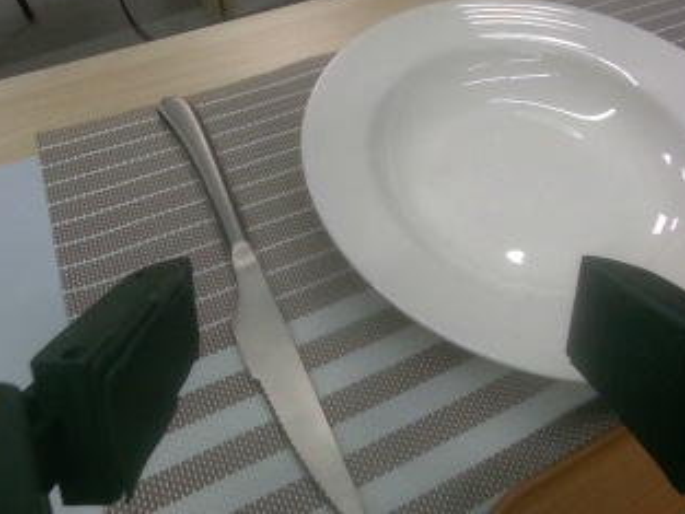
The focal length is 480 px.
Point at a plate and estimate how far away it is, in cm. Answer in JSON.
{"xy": [550, 154], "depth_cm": 23.7}
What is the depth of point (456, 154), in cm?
23.6
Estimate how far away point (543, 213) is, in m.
0.220
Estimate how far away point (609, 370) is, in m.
0.086
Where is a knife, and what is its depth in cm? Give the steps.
Pixel: (257, 318)
Edge pixels: (233, 319), (275, 301)
Span in pixels = √((275 − 233)² + (319 − 301)²) = 46 px
Physical span ≈ 1.8 cm
Depth = focal length × physical span ÷ span in pixels = 480 × 1.8 ÷ 46 = 18.8 cm
